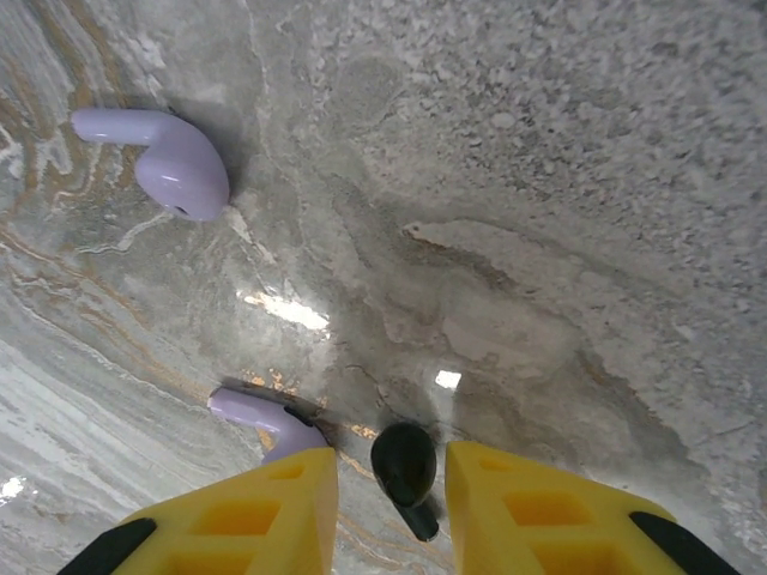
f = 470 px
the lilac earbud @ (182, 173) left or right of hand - left
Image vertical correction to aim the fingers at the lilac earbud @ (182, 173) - up
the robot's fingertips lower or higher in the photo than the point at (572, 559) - higher
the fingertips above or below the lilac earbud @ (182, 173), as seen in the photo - below
